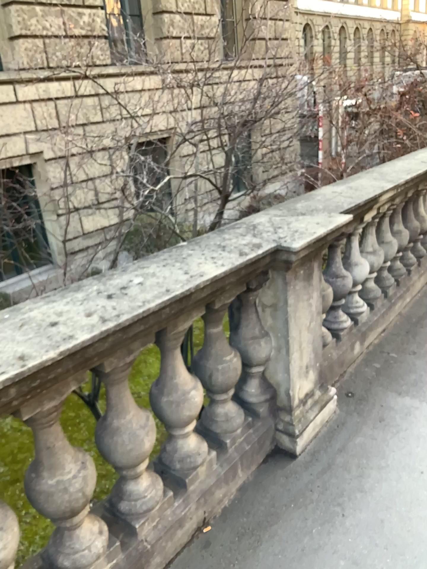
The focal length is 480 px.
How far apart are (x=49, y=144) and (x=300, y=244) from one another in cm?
133

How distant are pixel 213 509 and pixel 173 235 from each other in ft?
4.19

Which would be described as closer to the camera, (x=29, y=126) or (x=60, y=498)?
(x=60, y=498)

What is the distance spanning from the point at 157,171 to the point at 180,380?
39.7 inches

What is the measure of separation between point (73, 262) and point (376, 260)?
1.94m

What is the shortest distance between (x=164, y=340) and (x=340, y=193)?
1.42 meters

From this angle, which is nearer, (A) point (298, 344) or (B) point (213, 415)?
(B) point (213, 415)

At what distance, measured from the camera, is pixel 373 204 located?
2.37 m

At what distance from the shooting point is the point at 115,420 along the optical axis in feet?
4.99

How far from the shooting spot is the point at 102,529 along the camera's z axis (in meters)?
1.52

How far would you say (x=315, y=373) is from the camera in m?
2.36

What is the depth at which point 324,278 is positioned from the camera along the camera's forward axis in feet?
8.34

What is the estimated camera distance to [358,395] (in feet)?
8.59

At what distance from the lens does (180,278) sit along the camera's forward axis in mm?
1480

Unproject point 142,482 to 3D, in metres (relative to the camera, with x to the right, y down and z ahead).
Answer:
(-0.24, 0.70, 1.63)

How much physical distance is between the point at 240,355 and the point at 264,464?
0.52m

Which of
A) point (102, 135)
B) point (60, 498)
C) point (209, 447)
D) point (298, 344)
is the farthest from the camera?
point (102, 135)

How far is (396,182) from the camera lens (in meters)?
2.67

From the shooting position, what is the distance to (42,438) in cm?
133

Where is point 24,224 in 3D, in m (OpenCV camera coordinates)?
(-0.94, -0.27, 2.38)

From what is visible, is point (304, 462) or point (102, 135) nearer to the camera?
point (304, 462)

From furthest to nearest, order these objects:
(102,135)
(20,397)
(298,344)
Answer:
(102,135), (298,344), (20,397)

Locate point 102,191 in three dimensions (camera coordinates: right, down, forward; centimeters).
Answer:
(-53, -42, 231)
